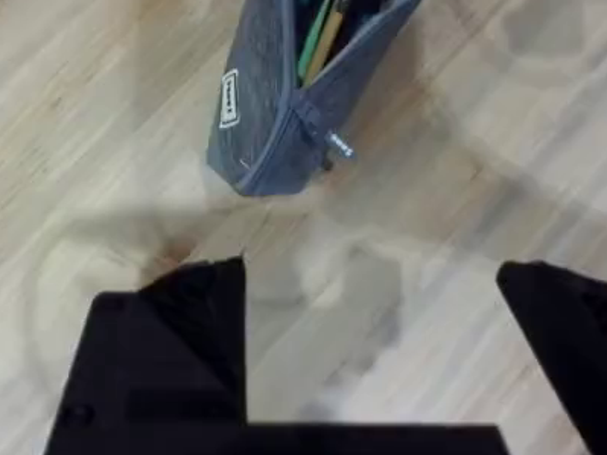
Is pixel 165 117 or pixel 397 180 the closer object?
pixel 165 117

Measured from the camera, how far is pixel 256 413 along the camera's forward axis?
0.40 metres

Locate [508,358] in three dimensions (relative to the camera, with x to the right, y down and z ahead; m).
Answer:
(0.157, 0.101, 0.445)

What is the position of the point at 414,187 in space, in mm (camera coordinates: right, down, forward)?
(85, -31, 441)

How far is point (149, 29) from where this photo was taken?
16.04 inches

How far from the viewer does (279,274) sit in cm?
41.3

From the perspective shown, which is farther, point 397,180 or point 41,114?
point 397,180

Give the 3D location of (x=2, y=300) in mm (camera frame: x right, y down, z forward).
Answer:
(-212, 51, 370)

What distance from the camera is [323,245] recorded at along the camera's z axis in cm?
42.2

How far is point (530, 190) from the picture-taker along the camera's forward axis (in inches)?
18.11

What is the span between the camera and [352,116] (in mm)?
435

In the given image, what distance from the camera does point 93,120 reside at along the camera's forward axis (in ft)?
1.29

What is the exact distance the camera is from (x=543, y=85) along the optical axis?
46.9cm

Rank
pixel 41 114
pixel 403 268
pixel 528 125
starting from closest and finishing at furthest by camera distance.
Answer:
pixel 41 114, pixel 403 268, pixel 528 125

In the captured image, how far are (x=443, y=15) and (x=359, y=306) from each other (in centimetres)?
24.0

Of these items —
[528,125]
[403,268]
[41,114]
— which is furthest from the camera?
[528,125]

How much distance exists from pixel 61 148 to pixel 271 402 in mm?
240

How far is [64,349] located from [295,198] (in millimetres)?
200

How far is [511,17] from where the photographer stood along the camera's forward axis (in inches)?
18.43

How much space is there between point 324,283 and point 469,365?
128 mm

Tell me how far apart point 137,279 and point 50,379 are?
0.09m

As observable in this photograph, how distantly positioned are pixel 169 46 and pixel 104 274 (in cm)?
17.7

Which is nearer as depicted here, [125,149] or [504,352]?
[125,149]
